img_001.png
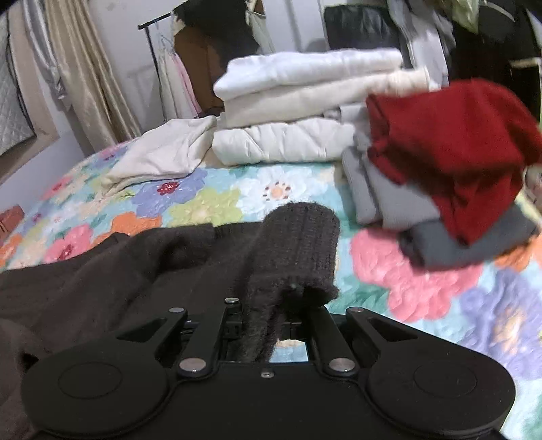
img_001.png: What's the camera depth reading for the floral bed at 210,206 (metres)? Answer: 0.383m
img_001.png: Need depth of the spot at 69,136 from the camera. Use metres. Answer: 1.156m
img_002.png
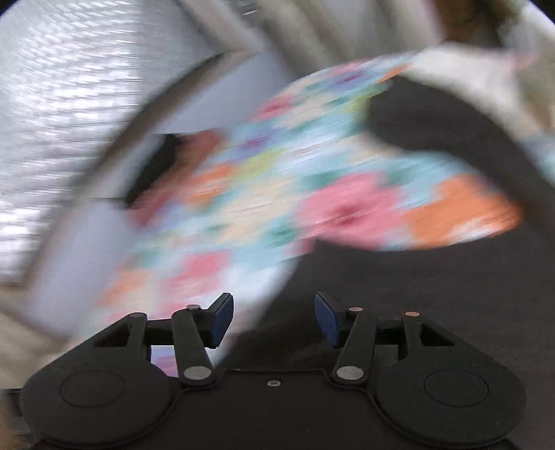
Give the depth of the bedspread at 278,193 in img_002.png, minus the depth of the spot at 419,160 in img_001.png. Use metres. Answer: 0.209m
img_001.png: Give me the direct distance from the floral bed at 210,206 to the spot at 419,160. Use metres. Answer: 0.303m
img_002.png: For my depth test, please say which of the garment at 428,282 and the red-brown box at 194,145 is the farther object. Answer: the red-brown box
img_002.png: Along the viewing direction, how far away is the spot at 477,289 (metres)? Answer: 0.183m
